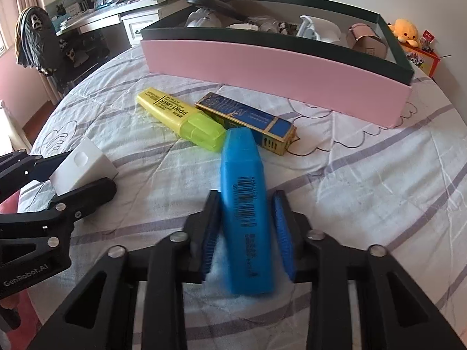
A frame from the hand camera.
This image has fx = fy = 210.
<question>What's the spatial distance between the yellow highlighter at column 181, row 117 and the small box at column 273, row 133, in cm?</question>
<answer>6.9</answer>
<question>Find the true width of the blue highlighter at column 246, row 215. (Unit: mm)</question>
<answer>23</answer>
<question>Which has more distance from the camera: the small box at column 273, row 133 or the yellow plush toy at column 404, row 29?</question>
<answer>yellow plush toy</answer>
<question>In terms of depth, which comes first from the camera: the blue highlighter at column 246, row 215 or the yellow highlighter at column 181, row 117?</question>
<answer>blue highlighter</answer>
